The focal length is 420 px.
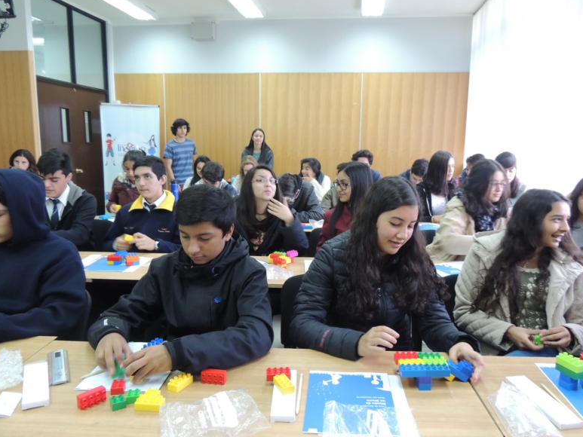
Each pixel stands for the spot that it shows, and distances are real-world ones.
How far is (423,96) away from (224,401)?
23.7ft

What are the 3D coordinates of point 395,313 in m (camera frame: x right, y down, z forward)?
(0.44, 0.40, 1.73)

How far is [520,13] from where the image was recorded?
4.83m

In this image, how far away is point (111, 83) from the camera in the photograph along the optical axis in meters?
8.11

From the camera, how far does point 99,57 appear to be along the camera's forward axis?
794cm

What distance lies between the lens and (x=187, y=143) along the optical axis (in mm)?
7396

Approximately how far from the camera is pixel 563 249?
6.38ft

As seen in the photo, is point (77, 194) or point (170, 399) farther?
point (77, 194)

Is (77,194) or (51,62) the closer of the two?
(77,194)

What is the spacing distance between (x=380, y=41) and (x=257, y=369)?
715 centimetres

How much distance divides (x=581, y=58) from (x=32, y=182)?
4215 mm

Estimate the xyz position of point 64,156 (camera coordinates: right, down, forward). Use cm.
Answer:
(-178, -49, 330)

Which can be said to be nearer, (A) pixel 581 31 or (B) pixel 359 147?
(A) pixel 581 31

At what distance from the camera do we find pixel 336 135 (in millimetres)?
7750

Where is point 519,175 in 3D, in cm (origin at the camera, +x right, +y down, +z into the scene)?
(272, -51, 490)

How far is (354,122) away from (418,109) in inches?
46.0

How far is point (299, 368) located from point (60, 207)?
281cm

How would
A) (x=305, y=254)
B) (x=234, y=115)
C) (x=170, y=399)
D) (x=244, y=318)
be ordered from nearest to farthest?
(x=170, y=399)
(x=244, y=318)
(x=305, y=254)
(x=234, y=115)

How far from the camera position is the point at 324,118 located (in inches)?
304

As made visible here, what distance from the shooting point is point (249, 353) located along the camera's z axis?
1433 mm

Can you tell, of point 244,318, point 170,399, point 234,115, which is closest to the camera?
point 170,399

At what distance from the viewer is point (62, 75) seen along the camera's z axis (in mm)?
6935

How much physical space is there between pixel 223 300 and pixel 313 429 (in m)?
0.67
